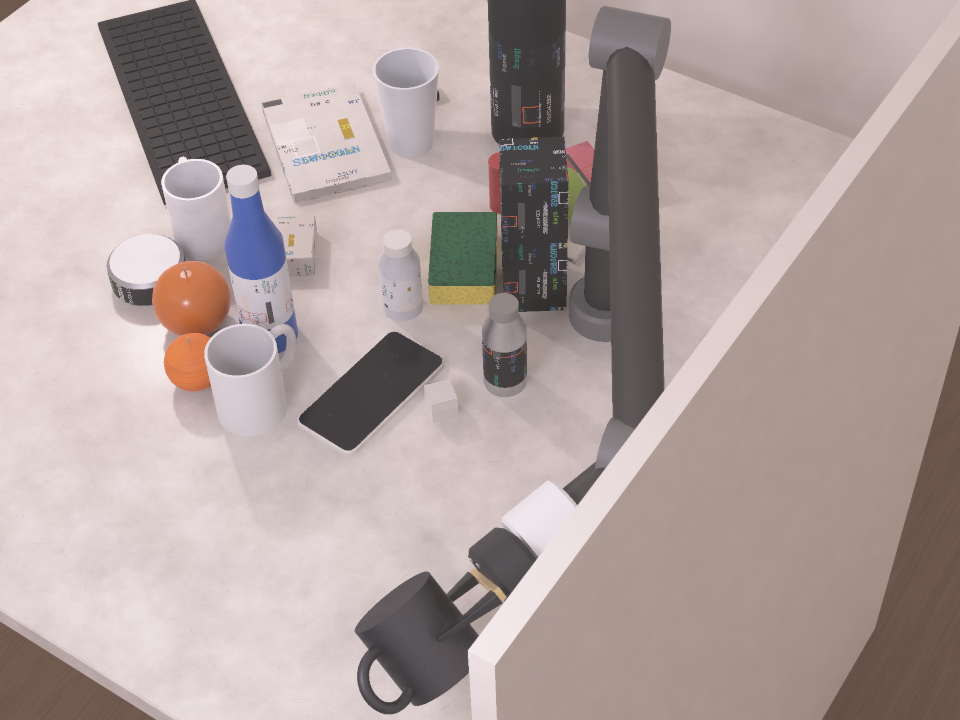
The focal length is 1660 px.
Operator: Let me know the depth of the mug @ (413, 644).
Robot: It's roughly 1.35 m from the lens.
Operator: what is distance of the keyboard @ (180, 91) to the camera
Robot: Depth: 2.05 m.
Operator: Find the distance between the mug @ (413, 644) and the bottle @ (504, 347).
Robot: Around 0.41 m.
